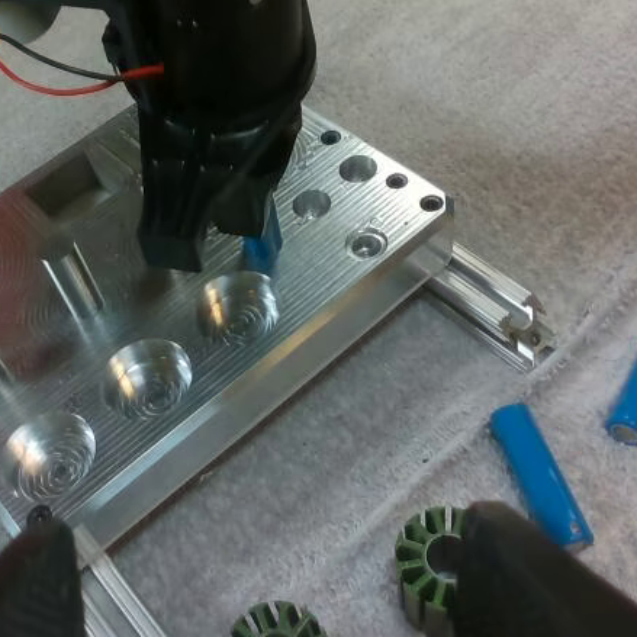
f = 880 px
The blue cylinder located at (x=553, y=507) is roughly 17 mm across.
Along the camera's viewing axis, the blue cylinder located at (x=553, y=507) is 360 mm out.
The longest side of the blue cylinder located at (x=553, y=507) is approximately 64 mm.
